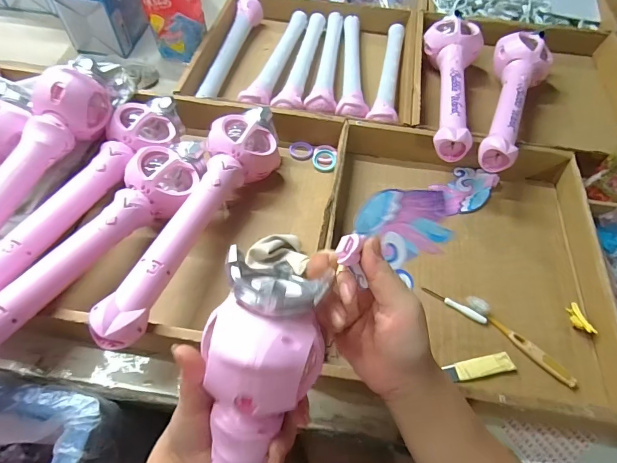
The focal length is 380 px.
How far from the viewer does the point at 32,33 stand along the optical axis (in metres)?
0.827

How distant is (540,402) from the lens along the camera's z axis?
0.363 metres

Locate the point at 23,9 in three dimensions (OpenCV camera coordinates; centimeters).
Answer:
(-59.7, -46.6, 82.2)

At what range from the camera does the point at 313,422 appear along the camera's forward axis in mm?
399

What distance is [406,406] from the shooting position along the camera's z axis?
0.283 meters

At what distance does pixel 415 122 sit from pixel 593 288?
12.82 inches

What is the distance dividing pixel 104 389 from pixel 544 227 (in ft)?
1.946

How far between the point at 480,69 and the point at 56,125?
72.8 cm

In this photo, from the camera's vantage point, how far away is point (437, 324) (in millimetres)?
457

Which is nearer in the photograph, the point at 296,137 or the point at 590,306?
the point at 590,306

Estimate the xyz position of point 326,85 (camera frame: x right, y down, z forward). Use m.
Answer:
(0.032, -0.254, 0.659)

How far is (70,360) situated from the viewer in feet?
1.454

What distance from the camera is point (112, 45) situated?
0.726 m

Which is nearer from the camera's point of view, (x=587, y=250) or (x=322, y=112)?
(x=587, y=250)

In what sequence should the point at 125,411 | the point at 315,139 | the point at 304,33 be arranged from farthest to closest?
the point at 304,33, the point at 315,139, the point at 125,411

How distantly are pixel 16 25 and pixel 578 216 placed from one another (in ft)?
3.647

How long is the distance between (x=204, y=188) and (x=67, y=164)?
0.215 m

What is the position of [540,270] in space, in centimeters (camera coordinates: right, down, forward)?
(30.4, 5.1, 48.9)

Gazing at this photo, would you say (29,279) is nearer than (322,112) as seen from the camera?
Yes

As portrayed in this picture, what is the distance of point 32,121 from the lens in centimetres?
48.2

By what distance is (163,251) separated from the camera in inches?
16.19

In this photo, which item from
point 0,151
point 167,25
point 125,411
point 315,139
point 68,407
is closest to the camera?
point 68,407

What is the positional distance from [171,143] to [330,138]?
0.234m
